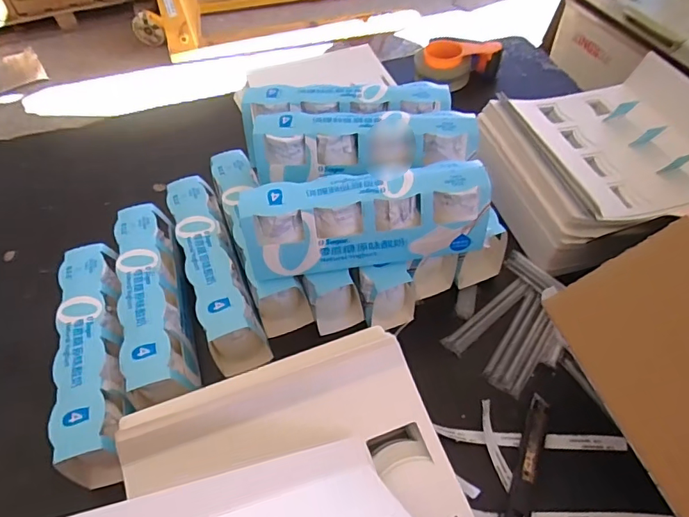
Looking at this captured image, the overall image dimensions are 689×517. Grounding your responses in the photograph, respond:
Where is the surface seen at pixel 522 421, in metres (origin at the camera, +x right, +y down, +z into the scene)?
(0.198, 0.183, 0.541)

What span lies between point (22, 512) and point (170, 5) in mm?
2300

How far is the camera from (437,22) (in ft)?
7.45

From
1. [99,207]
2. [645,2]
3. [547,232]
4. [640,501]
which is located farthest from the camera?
[645,2]

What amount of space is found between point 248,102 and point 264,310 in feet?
0.89

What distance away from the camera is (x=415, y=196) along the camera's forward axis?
524mm

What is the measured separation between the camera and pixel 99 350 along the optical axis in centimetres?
52.3

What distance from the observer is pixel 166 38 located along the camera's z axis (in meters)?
2.35

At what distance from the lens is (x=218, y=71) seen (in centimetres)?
213.3

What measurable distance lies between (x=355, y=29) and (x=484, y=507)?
2376 millimetres

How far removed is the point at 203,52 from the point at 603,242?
2.19 metres

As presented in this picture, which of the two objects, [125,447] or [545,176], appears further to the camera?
[545,176]

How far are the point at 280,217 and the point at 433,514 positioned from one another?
313 millimetres

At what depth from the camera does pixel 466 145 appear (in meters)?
0.57

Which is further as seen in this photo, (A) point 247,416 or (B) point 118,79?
(B) point 118,79

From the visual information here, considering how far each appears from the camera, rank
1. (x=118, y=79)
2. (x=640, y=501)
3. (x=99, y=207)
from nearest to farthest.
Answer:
1. (x=640, y=501)
2. (x=99, y=207)
3. (x=118, y=79)

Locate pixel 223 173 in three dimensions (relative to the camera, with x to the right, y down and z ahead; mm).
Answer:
(-172, -120, 687)

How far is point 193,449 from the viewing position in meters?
0.45

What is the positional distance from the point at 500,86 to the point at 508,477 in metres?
0.72

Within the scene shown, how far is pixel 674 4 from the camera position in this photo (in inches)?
39.85

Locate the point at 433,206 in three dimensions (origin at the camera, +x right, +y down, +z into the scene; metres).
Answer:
(0.096, -0.056, 0.522)

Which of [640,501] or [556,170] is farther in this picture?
[556,170]

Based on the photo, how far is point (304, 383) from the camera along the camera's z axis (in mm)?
474
